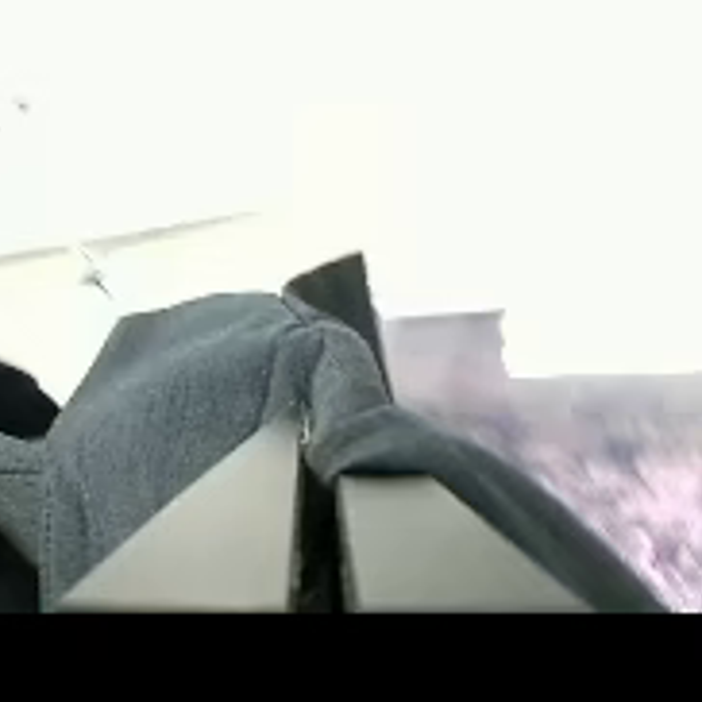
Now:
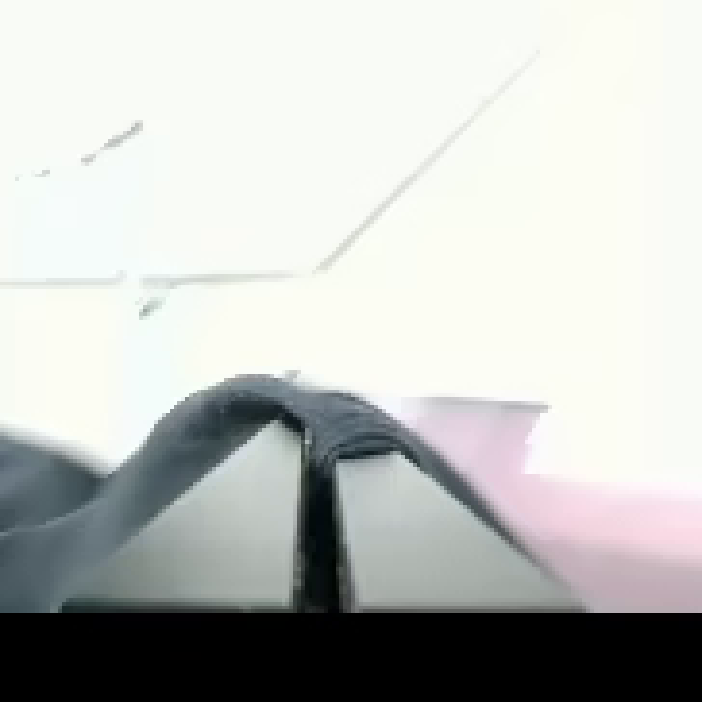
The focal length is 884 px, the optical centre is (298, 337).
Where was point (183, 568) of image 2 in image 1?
on the gripper
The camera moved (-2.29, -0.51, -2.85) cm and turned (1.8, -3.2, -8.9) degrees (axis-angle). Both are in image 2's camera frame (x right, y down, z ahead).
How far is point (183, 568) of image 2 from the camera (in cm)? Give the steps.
Same point in image 1: it moves with the camera, so can't triangulate
Estimated depth ≈ 10.3 cm
